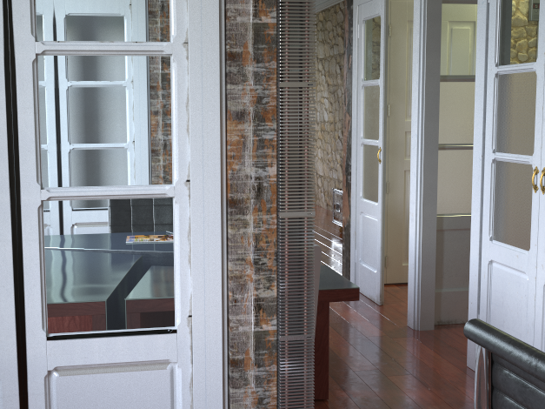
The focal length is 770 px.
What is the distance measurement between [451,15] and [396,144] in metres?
1.43

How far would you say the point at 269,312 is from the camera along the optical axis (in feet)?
8.02

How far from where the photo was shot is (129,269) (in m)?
2.36

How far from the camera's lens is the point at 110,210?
2.33 metres

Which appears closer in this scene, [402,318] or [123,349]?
[123,349]

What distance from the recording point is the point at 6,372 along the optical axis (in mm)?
2299

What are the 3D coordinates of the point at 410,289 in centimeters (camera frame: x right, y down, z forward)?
(89, 55, 502)

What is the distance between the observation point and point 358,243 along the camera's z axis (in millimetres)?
5999

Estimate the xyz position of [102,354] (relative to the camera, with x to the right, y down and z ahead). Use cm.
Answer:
(-53, 46, 236)

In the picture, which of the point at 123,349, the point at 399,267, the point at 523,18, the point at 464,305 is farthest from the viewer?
the point at 399,267

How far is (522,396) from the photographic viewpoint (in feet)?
4.43

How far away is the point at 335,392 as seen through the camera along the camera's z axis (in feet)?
12.7

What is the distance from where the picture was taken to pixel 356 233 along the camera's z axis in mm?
6035

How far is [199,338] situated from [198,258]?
259 millimetres

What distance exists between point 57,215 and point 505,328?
2.52m

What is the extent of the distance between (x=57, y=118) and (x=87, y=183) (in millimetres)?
211

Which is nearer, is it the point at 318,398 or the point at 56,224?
the point at 56,224

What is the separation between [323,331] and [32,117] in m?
1.98

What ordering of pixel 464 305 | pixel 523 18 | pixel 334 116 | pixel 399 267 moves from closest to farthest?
pixel 523 18 → pixel 464 305 → pixel 399 267 → pixel 334 116

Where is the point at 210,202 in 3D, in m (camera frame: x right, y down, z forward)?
(-0.19, -0.01, 2.37)

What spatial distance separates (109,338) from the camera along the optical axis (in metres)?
2.36

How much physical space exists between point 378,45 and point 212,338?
3582 millimetres

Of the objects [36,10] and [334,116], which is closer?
[36,10]
